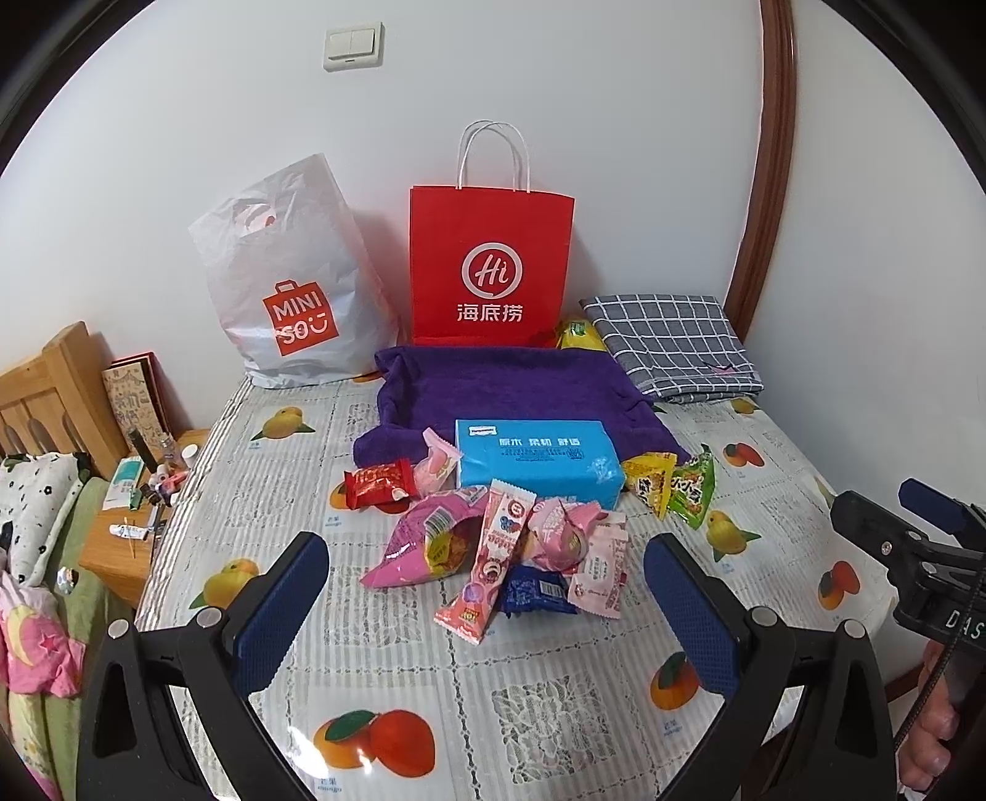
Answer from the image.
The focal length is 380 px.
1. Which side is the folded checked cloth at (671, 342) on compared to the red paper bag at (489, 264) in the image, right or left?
right
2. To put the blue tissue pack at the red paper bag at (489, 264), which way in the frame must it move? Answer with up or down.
up
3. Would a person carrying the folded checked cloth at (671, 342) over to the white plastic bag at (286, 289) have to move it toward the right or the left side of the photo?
left
